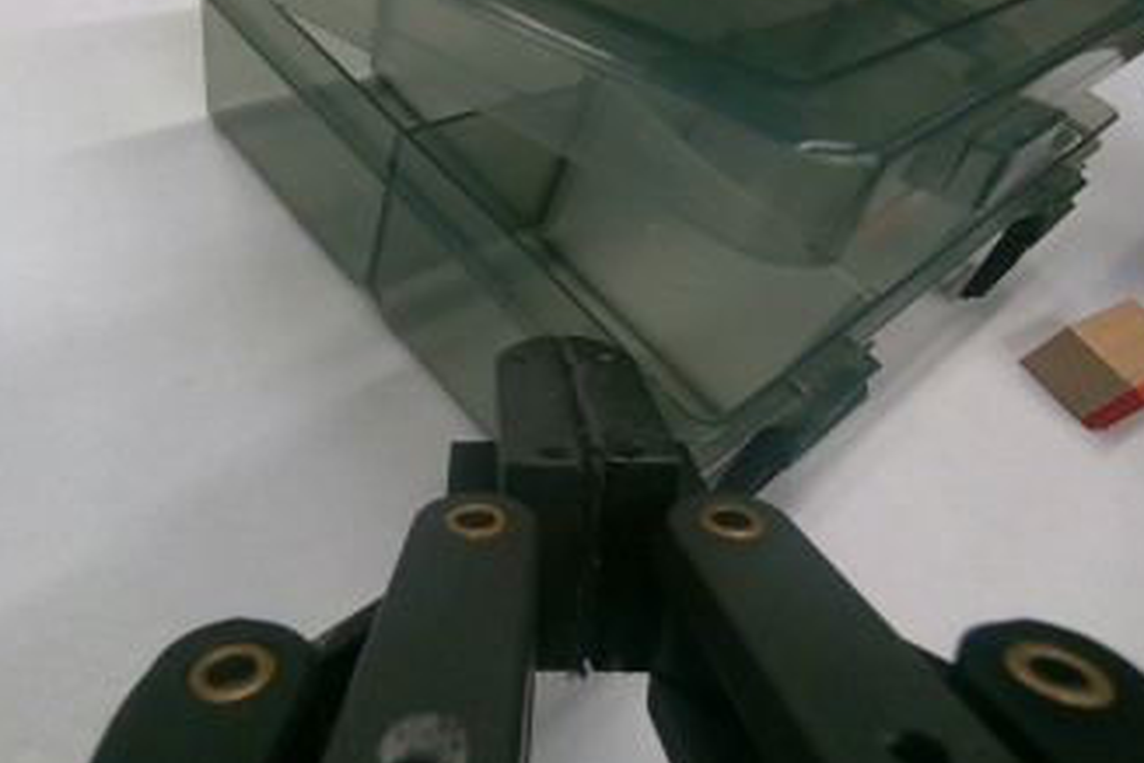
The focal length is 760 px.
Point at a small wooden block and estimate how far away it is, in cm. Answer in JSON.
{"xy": [1114, 362], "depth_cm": 17.9}
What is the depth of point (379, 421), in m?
0.134
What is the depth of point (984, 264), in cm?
19.4
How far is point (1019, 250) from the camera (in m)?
0.192
